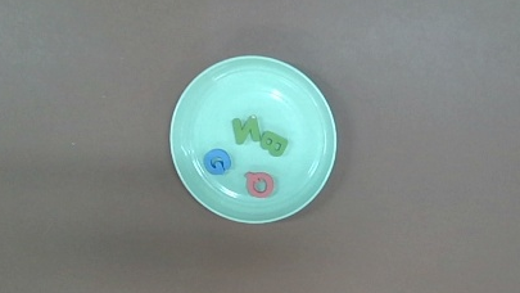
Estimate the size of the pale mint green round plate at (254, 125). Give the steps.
True size: about 19.7 cm
Edge pixels: (178, 102), (327, 176)
Size in pixels = sqrt((327 - 178)^2 + (176 - 102)^2) = 166 px
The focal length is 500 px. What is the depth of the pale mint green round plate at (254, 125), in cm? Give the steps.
Distance = focal length * true size / size in pixels = 500 * 19.7 / 166 = 59.3 cm
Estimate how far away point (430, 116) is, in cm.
60.1
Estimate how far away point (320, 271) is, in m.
0.648
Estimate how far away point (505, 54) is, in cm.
58.3
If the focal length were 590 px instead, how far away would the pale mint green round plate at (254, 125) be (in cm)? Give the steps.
Distance = focal length * true size / size in pixels = 590 * 19.7 / 166 = 70.0 cm
